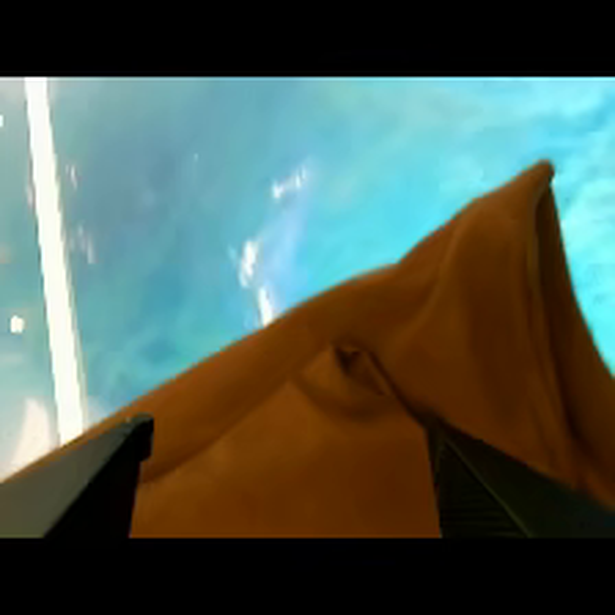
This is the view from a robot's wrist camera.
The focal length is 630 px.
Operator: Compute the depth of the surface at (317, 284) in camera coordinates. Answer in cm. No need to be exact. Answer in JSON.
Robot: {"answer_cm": 27}
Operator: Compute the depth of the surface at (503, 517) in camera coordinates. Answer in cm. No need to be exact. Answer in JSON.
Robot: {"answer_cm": 12}
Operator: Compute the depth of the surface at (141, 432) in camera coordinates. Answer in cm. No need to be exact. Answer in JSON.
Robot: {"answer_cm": 16}
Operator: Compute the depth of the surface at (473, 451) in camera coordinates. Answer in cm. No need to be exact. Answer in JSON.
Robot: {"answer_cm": 14}
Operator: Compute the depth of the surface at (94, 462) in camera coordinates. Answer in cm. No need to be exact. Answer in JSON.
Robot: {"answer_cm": 13}
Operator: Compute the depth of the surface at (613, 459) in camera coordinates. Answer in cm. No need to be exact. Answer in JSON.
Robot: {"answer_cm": 20}
